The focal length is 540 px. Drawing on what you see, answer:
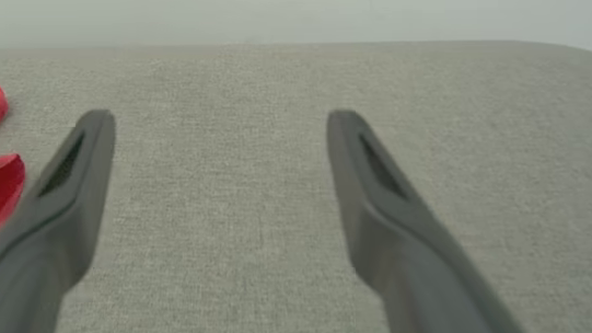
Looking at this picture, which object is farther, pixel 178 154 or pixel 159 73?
pixel 159 73

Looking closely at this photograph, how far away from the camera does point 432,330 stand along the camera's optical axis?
7.3cm

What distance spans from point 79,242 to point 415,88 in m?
0.365

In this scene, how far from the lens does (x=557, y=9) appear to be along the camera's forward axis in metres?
0.664

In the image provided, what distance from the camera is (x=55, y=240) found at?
0.079m

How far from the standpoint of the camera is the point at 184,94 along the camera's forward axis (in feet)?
1.286

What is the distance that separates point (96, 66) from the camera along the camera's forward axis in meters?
0.430

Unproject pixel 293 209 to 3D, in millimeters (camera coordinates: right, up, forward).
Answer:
(-2, -23, 307)

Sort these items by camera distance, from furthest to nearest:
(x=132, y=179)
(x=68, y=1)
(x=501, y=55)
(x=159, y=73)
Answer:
1. (x=68, y=1)
2. (x=501, y=55)
3. (x=159, y=73)
4. (x=132, y=179)

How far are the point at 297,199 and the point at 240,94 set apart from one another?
116 mm

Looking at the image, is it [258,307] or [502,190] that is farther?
[502,190]

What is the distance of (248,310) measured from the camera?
259 millimetres

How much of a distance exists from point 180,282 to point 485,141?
0.724 feet

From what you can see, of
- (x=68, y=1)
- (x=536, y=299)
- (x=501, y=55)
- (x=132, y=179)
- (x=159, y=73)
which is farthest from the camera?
(x=68, y=1)

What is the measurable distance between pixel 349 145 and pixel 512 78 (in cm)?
38.5

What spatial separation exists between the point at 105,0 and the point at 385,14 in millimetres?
341

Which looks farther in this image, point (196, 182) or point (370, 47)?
point (370, 47)

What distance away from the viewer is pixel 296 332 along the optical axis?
0.254 m

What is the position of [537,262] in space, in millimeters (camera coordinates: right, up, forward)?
(121, -47, 298)

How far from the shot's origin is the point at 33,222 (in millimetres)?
77

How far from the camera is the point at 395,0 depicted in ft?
2.100

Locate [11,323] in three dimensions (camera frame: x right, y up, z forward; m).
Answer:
(-0.036, -0.020, 0.066)

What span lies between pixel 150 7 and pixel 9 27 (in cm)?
18.6
